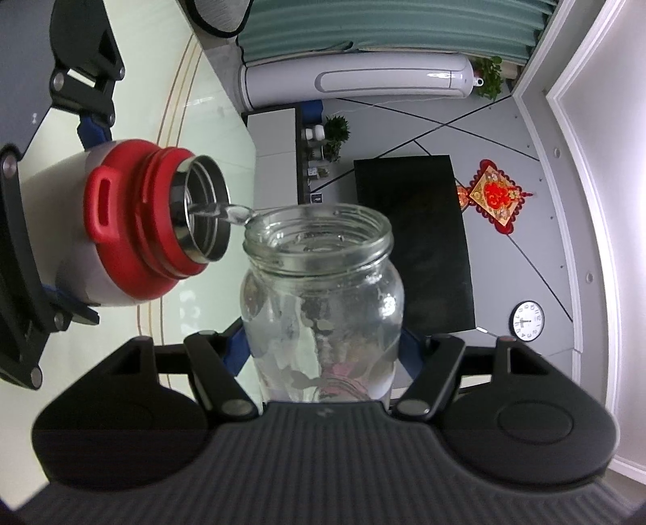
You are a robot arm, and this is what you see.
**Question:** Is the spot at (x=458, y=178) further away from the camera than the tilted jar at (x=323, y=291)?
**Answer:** Yes

